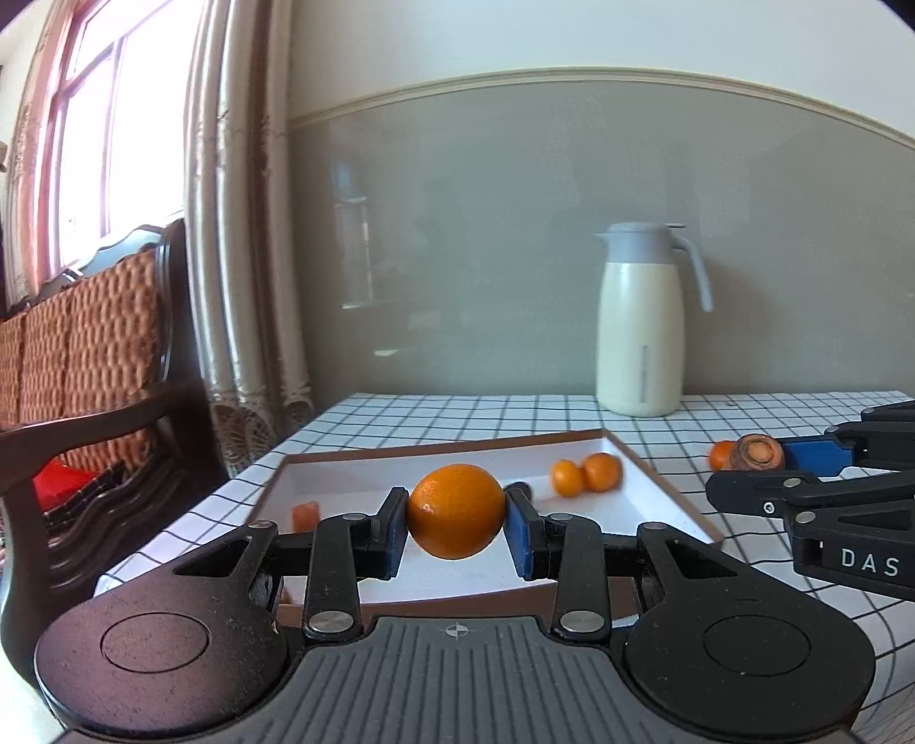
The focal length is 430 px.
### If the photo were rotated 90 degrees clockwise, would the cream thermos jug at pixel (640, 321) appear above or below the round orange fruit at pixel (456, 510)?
below

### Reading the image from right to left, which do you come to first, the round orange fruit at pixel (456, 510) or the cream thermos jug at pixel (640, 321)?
the cream thermos jug

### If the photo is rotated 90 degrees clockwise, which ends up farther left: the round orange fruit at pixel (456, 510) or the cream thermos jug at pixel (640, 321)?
the round orange fruit

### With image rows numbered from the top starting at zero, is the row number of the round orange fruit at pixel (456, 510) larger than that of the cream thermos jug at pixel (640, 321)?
yes

